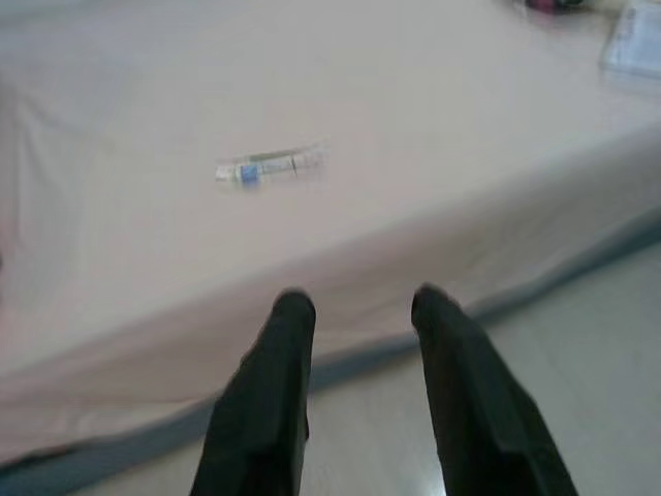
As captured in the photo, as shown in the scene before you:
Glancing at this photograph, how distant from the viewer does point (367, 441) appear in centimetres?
76.6

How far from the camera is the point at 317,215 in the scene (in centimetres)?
52.7

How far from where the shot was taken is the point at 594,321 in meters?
0.856

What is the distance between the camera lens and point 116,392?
522 millimetres

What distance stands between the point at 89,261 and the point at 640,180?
73.3 centimetres

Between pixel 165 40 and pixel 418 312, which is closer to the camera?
pixel 418 312

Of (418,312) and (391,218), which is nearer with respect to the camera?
(418,312)

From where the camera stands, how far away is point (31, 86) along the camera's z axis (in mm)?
822

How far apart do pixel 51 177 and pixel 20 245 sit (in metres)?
0.136

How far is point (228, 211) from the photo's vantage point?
0.549 meters

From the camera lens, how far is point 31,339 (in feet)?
1.566

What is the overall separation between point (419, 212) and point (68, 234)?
0.466 m

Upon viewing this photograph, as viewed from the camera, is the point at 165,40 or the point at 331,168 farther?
the point at 165,40

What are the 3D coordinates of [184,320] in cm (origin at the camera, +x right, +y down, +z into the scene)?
(-17.1, 8.7, 48.5)

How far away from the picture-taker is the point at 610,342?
2.744ft

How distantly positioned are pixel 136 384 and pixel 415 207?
0.413 m

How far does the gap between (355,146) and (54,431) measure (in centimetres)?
54.4

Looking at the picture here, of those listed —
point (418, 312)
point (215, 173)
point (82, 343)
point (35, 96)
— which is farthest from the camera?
point (35, 96)

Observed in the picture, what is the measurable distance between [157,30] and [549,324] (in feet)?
3.382

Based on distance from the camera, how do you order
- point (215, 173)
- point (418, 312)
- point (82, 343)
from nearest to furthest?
point (418, 312)
point (82, 343)
point (215, 173)

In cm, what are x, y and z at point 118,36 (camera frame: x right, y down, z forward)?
(-45.8, -44.6, 89.4)

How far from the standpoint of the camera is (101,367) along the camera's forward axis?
485 millimetres

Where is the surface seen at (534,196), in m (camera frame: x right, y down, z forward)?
(0.252, -0.061, 0.522)
